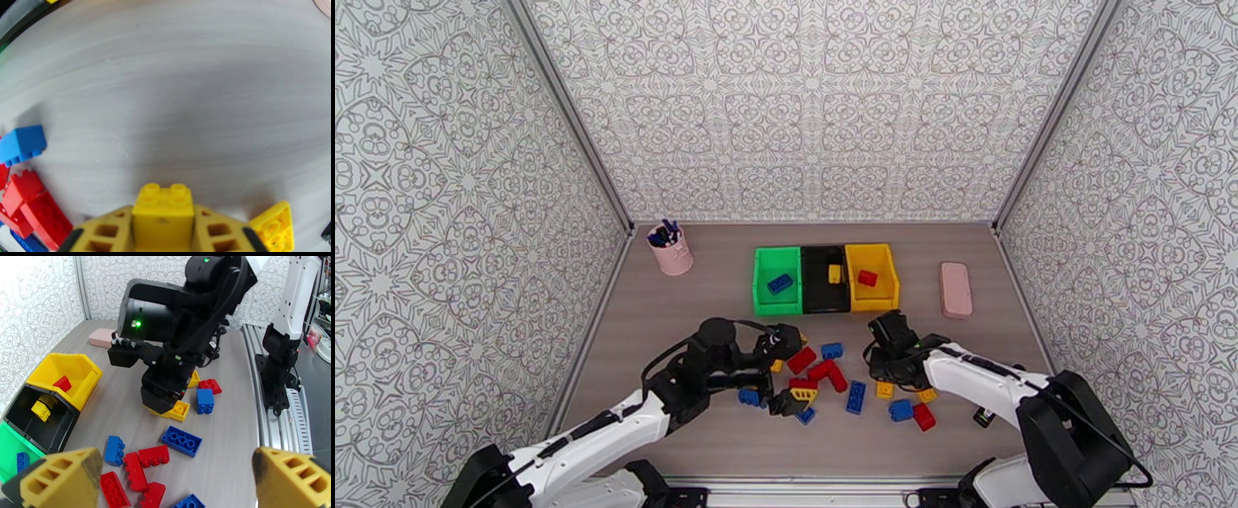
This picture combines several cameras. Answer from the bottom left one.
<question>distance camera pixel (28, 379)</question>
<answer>30.3 cm from the camera.</answer>
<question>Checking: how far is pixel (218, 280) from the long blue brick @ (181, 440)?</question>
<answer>Approximately 25.2 cm.</answer>
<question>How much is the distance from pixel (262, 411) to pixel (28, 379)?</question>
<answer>Looks like 56.0 cm.</answer>
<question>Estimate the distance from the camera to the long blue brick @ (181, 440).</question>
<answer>The depth is 28.7 cm.</answer>
